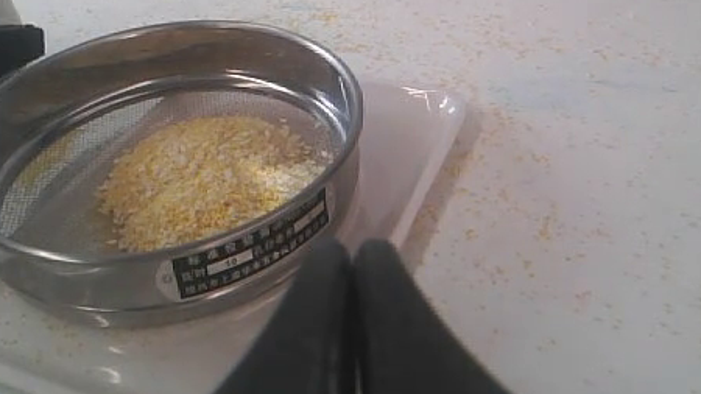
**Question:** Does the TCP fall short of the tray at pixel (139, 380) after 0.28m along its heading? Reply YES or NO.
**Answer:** NO

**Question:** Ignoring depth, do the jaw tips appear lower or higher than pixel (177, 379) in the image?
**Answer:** Higher

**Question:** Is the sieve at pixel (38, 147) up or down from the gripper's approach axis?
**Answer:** Down

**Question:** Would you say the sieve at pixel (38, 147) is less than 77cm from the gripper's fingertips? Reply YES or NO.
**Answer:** YES

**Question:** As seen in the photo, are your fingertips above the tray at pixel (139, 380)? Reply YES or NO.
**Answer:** YES

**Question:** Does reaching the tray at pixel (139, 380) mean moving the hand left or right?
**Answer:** Left

